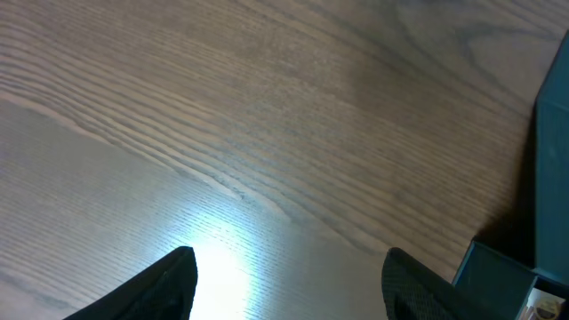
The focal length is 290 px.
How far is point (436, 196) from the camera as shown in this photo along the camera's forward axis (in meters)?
0.310

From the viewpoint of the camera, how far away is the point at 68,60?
318 millimetres

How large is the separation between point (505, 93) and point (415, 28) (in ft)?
0.388

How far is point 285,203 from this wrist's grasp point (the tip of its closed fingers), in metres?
0.221

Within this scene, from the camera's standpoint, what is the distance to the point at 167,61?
1.032ft

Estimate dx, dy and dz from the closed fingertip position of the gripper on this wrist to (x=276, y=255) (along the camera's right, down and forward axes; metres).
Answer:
(-0.011, 0.071, 0.224)

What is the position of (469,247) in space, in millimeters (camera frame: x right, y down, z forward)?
(196, 93, 307)

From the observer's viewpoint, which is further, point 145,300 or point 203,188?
point 203,188

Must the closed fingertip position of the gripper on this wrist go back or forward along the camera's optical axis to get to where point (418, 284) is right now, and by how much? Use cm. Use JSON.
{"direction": "back", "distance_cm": 2.5}

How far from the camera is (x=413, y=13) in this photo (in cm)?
30.4

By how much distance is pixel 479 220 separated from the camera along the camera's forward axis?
0.309m

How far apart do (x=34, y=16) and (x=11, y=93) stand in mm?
90

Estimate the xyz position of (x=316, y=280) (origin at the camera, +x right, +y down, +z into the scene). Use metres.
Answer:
(0.033, 0.133, 0.318)

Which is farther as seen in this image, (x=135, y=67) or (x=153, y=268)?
(x=135, y=67)

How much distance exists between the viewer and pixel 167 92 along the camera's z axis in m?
0.316

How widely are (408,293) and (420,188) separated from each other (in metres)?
0.261

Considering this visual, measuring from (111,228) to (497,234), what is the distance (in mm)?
426

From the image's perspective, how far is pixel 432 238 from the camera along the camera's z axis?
0.312 m

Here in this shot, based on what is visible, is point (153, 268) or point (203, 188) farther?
point (203, 188)

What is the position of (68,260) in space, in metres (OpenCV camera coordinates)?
(-0.249, 0.115, 0.327)

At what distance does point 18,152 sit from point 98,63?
13.7cm

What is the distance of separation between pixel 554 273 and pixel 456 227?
0.090 metres

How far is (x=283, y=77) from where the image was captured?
1.021 feet

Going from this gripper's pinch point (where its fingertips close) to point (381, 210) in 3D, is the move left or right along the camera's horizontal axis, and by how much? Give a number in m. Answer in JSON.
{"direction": "right", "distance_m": 0.104}

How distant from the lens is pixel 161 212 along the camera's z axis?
321 millimetres
